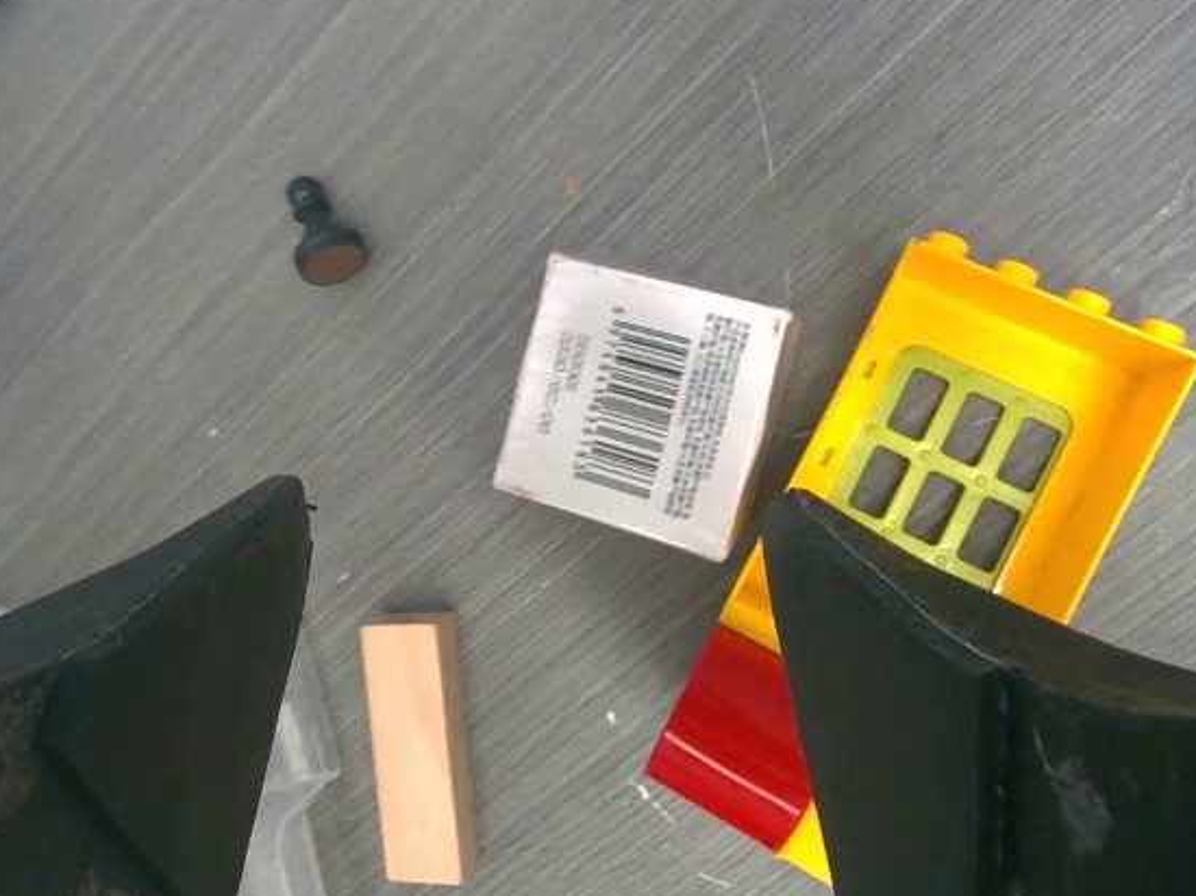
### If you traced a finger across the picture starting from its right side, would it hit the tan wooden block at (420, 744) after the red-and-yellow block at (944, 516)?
yes

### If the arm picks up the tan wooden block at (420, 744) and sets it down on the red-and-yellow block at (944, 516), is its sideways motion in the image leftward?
no

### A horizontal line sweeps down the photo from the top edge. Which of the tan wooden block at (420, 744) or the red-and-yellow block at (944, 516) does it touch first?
the red-and-yellow block

